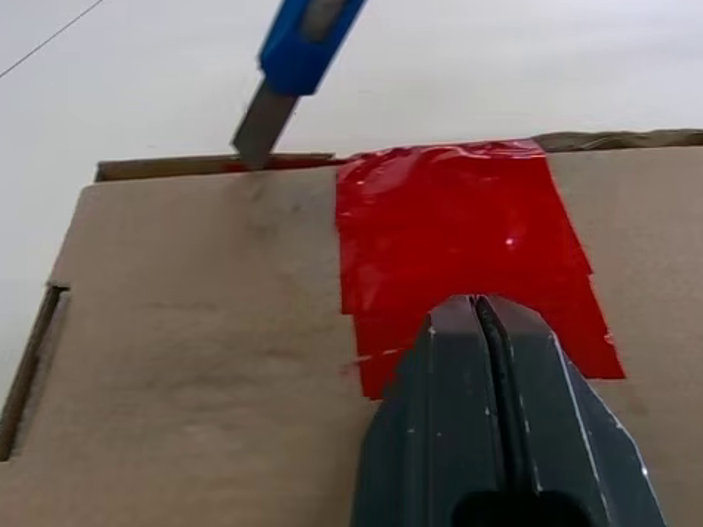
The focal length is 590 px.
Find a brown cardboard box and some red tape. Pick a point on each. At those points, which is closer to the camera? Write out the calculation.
Brown cardboard box: pixel (167, 477), depth ≈ 8.7 cm
Red tape: pixel (438, 222), depth ≈ 11.7 cm
Compare the depths: 8.7 < 11.7
Closer: brown cardboard box
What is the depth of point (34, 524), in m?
0.082
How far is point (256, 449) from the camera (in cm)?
9.0
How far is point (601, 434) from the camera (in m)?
0.065
